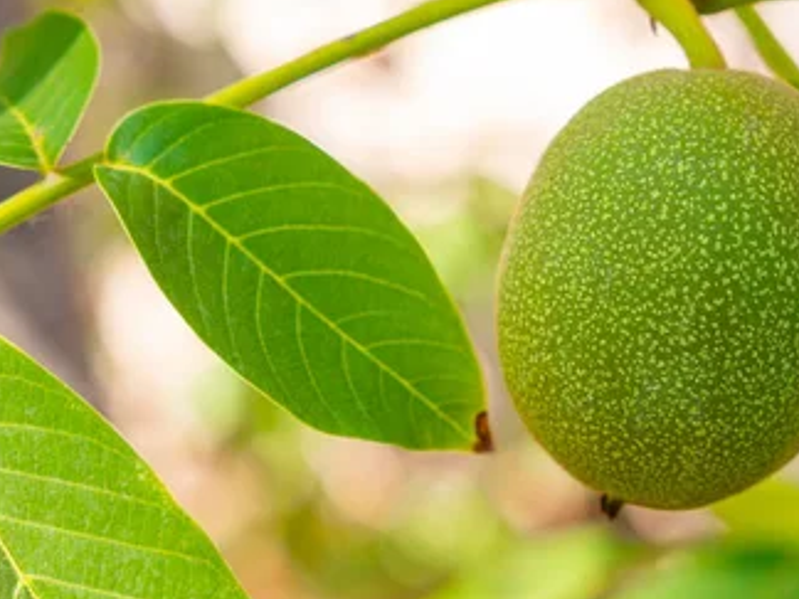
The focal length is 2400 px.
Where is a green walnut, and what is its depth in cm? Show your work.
Pixel: (686, 284)
Edges: (612, 501), (755, 77)
Size in the image = √((755 - 612)² + (501 - 77)²) = 447 px
Physical size ≈ 5.0 cm
Distance from the camera = focal length · physical size / size in the image = 2400 · 5.0 / 447 = 26.8 cm
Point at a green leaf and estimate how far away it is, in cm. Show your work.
Pixel: (294, 277)
Edges: (127, 119), (487, 444)
Size in the image = √((487 - 127)² + (444 - 119)²) = 485 px
Physical size ≈ 5.4 cm
Distance from the camera = focal length · physical size / size in the image = 2400 · 5.4 / 485 = 26.7 cm
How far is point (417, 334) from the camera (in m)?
0.27
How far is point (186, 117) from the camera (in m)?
0.27
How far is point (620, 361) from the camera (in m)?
0.27
